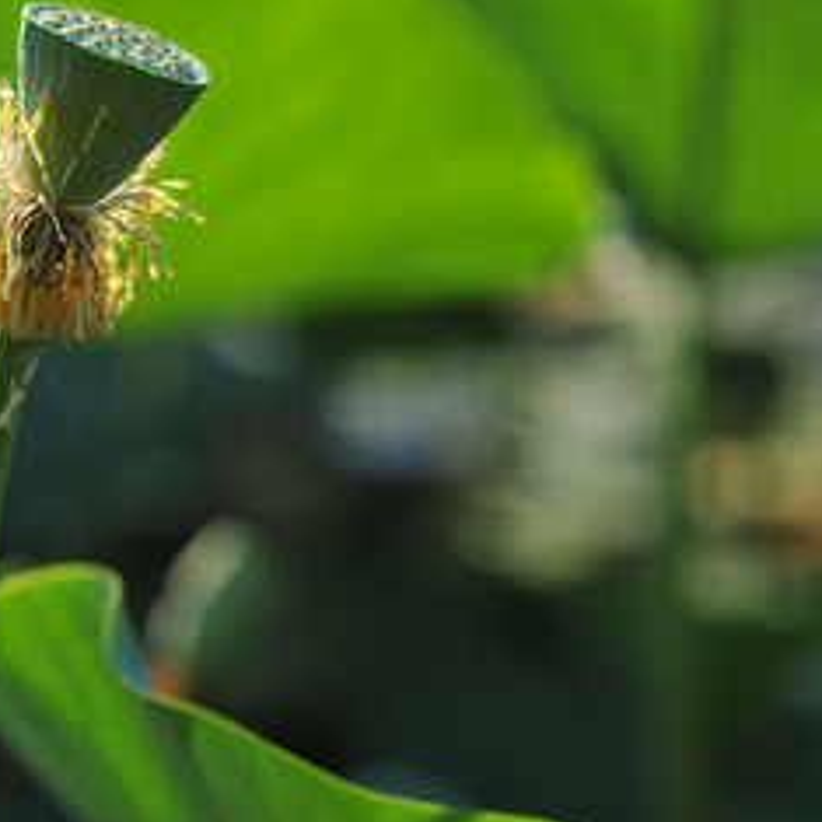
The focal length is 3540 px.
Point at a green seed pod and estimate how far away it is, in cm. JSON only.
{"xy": [99, 99], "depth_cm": 80.8}
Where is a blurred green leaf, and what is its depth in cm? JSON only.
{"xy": [278, 124], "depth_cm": 137.5}
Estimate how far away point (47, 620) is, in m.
0.94
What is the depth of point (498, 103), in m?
1.41
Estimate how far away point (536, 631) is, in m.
1.81
